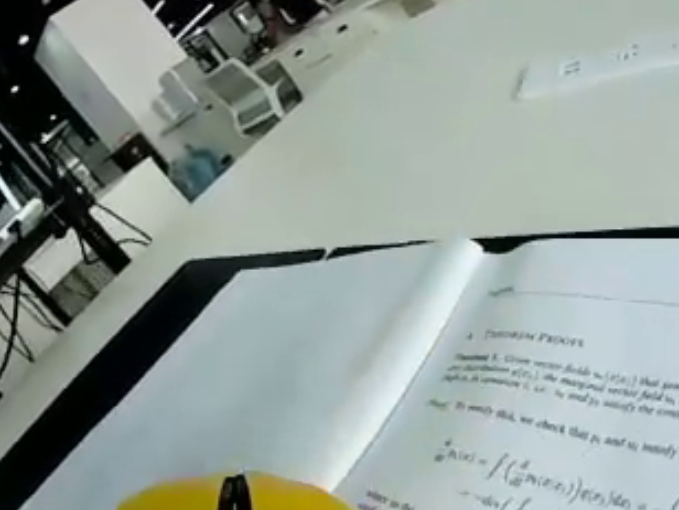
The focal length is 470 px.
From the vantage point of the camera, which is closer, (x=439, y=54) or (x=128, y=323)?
(x=128, y=323)

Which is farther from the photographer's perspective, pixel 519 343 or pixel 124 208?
pixel 124 208

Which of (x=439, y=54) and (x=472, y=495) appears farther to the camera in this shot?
(x=439, y=54)

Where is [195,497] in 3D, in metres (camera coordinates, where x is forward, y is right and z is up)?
(0.090, -0.030, -0.055)

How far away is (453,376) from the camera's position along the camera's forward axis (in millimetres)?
123

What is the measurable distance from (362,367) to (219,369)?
91 mm

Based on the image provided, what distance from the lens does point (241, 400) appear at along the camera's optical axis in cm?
17.9

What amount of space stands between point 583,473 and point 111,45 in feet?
15.73

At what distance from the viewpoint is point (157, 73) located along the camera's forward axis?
4023mm

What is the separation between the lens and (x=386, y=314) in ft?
0.55

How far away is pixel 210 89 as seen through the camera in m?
3.29

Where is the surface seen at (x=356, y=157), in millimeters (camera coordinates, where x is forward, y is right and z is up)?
(359, 15, 75)

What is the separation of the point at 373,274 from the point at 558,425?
117mm

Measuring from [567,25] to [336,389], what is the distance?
372 millimetres

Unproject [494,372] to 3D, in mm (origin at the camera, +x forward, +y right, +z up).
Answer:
(115, 42, -29)

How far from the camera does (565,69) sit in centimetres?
27.3

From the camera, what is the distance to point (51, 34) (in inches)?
139.69

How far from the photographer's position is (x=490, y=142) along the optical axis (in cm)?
25.3

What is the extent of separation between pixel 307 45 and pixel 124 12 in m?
2.68

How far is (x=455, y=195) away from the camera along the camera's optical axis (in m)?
0.23

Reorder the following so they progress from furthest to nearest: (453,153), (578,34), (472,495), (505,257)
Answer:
(578,34) > (453,153) > (505,257) > (472,495)

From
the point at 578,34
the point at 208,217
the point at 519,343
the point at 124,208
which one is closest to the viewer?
the point at 519,343

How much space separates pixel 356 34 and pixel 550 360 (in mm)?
2524
